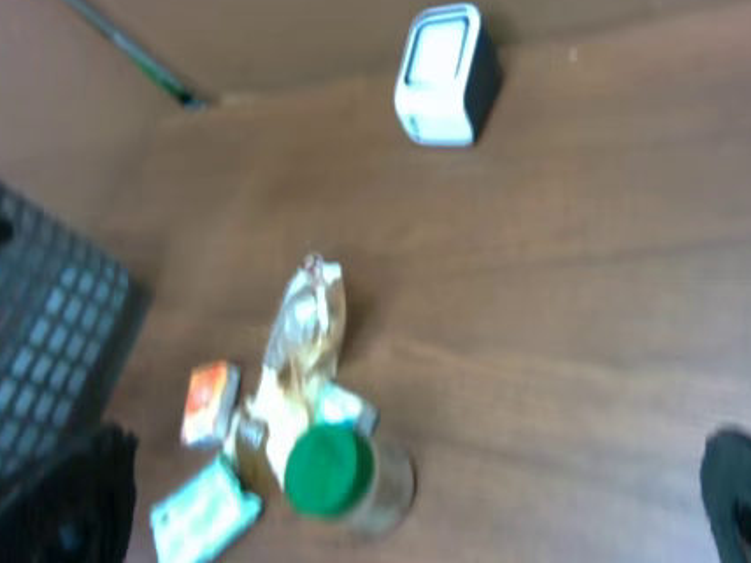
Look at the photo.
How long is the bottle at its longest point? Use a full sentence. At full length, the bottle measures close to 102 mm.
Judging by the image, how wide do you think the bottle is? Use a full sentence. The bottle has a width of 59 mm.
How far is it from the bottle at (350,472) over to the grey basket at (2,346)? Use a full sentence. The actual distance between the bottle at (350,472) and the grey basket at (2,346) is close to 454 mm.
